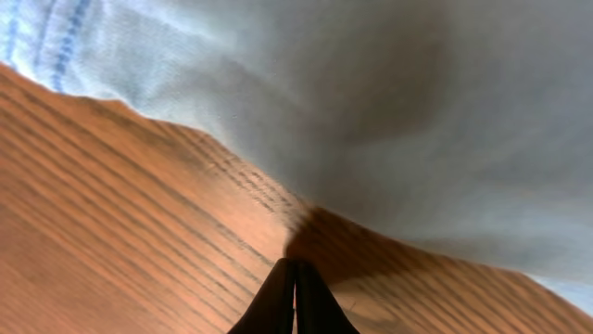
(1) which direction should the robot hand go, and how much, to face the dusty blue garment at (406, 105) straight on
Solution: right 0.025 meters; up 0.056 meters
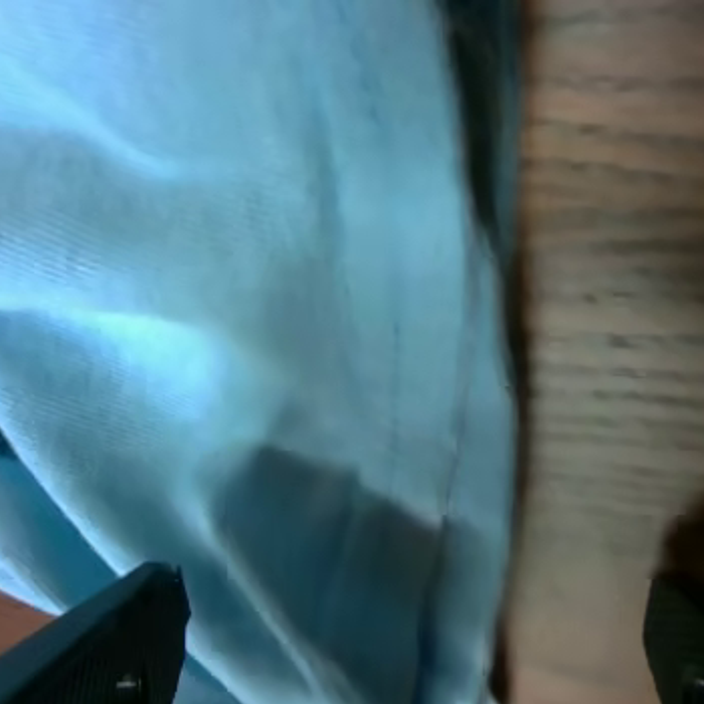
(2) which direction should the robot hand go, and how much, to face the dusty blue garment at (141, 353) straight on
Solution: left 0.044 meters; up 0.028 meters
